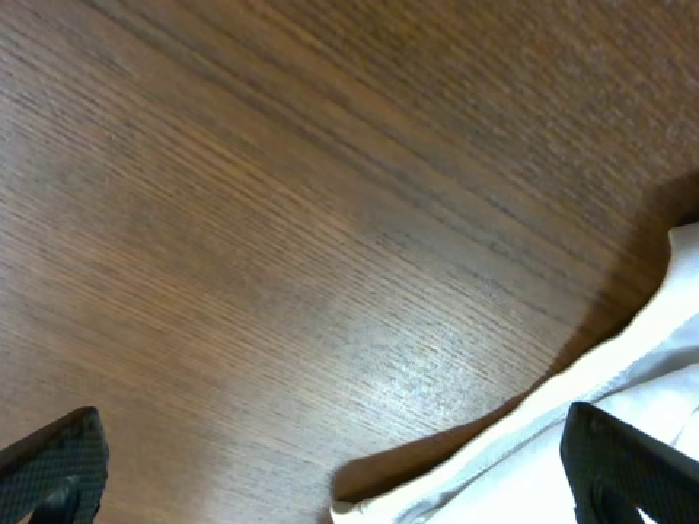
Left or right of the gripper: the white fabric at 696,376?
right
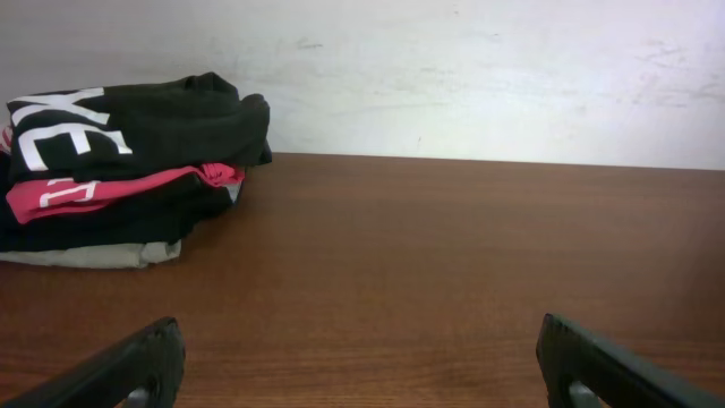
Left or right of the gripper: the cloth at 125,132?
left
